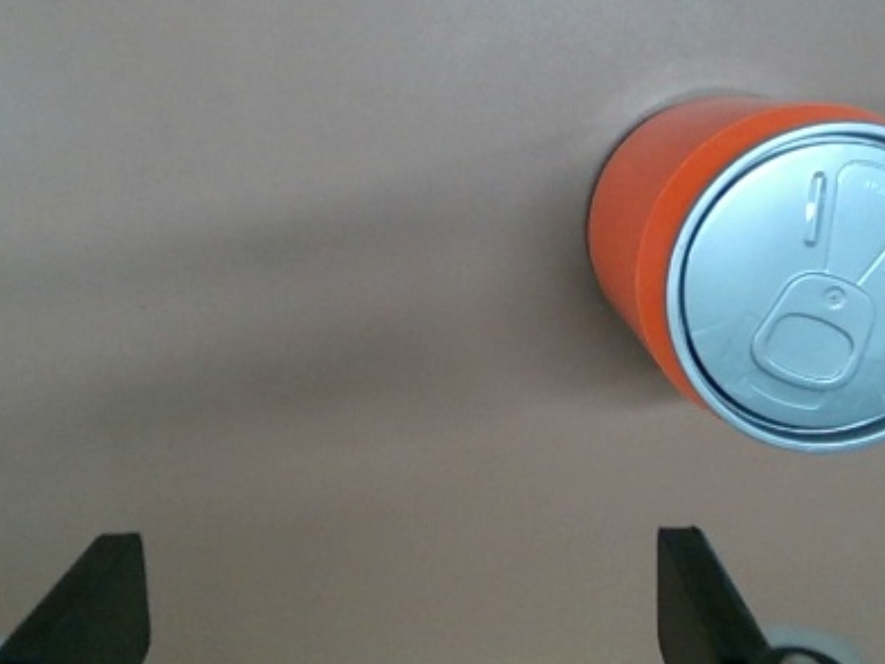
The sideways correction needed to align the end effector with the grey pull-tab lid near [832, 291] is 7.7 in right.
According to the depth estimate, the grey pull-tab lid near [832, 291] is 16.7 in from the camera.
